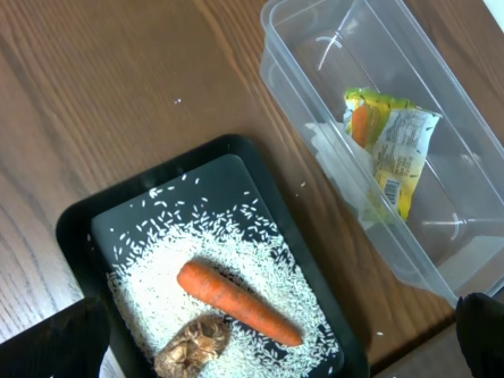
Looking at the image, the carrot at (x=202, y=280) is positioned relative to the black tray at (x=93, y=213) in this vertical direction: down.
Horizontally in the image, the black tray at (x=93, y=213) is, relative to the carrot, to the left.
